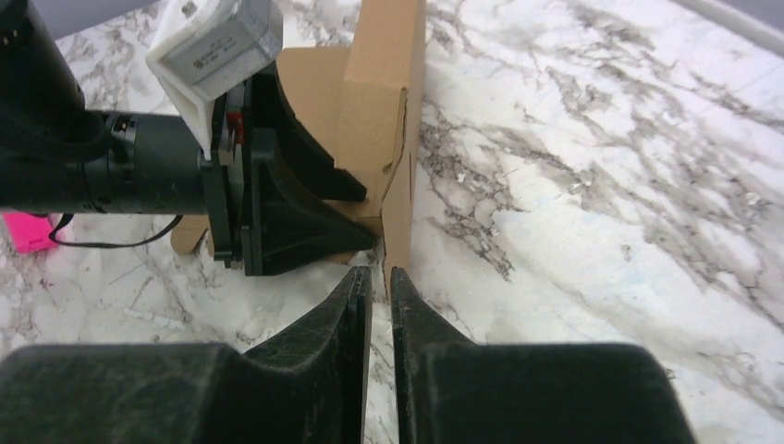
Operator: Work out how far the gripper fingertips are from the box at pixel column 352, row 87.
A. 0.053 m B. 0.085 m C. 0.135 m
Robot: B.
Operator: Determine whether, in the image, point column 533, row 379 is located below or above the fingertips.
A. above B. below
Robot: B.
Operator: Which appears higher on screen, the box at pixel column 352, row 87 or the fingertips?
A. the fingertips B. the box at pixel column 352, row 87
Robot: B.
